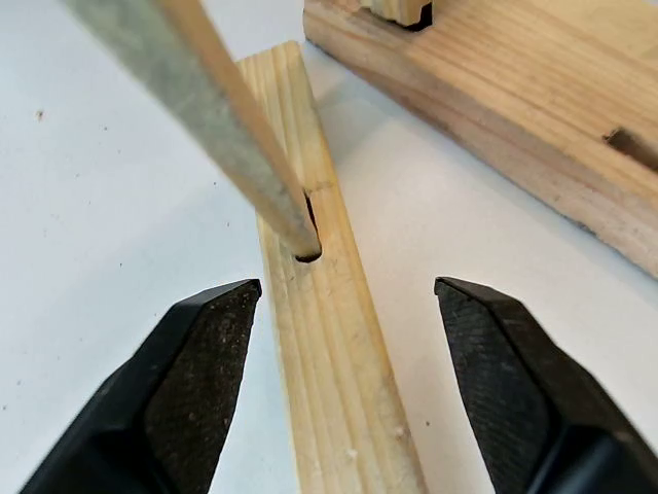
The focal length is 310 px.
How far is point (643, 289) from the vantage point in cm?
12.2

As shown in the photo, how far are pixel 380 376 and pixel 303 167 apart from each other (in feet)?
0.288

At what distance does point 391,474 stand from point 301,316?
0.171 feet

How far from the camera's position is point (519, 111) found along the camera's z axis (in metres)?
0.131

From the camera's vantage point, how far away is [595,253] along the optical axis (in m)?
0.129

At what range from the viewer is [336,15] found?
16.3 centimetres

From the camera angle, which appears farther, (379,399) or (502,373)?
(379,399)

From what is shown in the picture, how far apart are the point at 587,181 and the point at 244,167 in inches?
5.09

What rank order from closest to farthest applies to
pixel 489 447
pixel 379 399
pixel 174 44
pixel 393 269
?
pixel 174 44 < pixel 489 447 < pixel 379 399 < pixel 393 269

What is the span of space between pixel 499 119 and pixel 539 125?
1.5 centimetres

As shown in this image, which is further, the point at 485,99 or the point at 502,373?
the point at 485,99

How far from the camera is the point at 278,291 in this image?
0.107 meters

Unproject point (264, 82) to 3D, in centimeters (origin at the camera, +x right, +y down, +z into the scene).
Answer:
(-3.5, -8.8, 15.0)

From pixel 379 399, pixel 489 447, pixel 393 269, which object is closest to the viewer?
pixel 489 447

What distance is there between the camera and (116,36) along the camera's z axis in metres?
0.041

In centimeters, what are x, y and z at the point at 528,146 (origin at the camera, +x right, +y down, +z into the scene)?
(7.9, -5.0, 13.0)

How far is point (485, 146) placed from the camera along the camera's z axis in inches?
5.66

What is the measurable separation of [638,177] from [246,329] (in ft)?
0.490

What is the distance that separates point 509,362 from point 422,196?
0.331 ft

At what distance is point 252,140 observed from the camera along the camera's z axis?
6.1 centimetres

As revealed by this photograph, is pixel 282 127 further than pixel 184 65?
Yes

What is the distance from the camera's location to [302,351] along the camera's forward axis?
0.100m

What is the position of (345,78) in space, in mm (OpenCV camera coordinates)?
(5, -108, 180)
